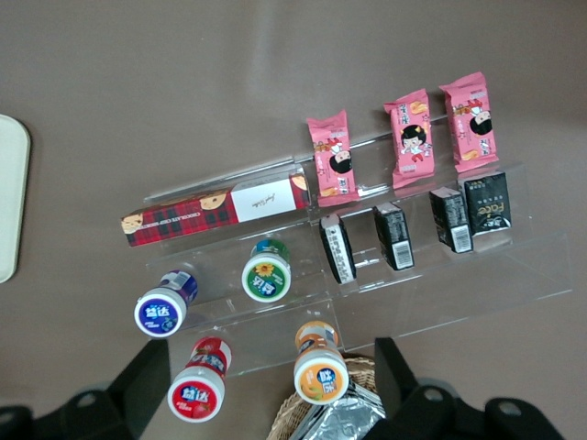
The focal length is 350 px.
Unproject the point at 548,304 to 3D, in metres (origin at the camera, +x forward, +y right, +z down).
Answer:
(0.587, 0.420, 0.141)

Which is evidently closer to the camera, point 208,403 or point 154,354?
point 154,354

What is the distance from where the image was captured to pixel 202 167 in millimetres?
534

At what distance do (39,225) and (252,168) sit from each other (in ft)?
1.142

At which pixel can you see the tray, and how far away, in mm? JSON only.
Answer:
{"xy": [9, 196], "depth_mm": 537}

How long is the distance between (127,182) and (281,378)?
16.06 inches

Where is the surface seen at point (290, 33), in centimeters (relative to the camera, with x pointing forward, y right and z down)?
(49.7, -1.0, -26.5)

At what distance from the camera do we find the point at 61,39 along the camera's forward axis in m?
0.496

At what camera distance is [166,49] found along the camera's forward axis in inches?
19.69

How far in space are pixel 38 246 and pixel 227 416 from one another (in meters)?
0.424

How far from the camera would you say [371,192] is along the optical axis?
536 millimetres

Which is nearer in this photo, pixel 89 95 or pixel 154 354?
pixel 154 354

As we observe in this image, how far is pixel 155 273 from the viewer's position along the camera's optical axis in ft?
1.792

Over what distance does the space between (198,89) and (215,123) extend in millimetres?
53

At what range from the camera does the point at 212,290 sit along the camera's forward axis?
527 mm

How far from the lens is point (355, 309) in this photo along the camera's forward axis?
0.574 meters

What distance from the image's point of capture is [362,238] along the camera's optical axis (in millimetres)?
529

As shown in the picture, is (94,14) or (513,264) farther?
(513,264)
